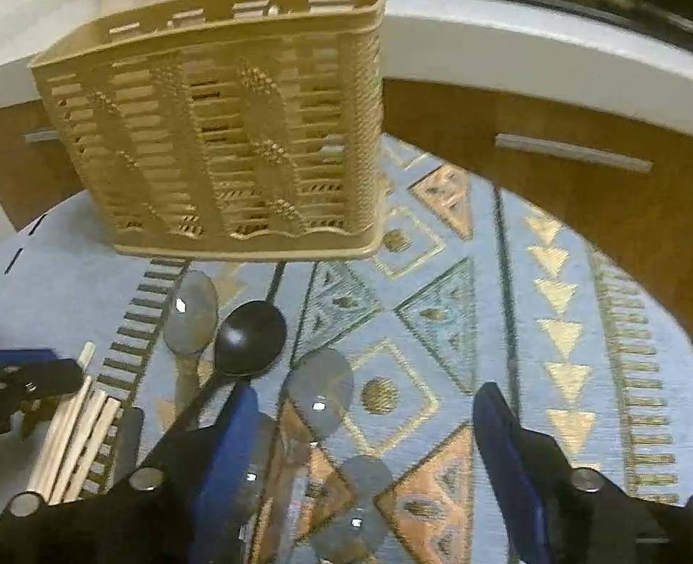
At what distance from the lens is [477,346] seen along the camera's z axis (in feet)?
0.70

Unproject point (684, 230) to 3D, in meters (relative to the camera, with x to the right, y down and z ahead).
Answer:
(0.342, -0.054, 0.349)

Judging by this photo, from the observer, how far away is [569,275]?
0.774ft

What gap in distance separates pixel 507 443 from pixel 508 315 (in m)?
0.14

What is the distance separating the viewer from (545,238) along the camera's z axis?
255 mm

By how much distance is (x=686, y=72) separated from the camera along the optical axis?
0.22 metres

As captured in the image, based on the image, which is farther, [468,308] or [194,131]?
[468,308]

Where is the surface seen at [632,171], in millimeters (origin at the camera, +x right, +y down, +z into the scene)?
(247, -98, 316)

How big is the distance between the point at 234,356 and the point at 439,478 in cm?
11.2

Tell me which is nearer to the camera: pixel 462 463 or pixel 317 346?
pixel 462 463

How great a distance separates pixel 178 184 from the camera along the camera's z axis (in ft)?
0.72

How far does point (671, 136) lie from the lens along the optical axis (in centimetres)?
27.5

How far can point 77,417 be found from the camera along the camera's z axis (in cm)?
20.1

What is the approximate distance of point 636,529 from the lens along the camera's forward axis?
5.6cm

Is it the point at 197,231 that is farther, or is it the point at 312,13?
the point at 197,231

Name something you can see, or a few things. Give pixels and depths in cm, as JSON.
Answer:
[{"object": "spoons", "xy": [328, 395], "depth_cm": 20.4}]

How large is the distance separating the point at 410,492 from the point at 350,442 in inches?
1.39

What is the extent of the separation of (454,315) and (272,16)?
168 mm
